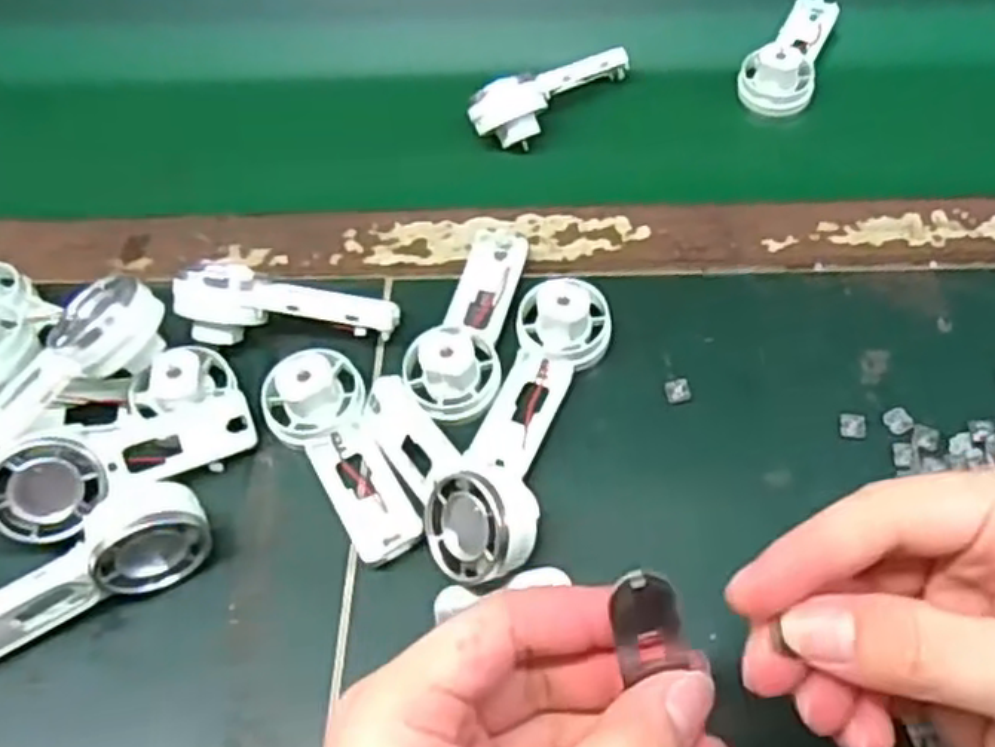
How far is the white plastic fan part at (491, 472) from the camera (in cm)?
36.8
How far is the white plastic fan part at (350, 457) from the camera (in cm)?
36.4
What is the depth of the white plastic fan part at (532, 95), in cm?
48.8
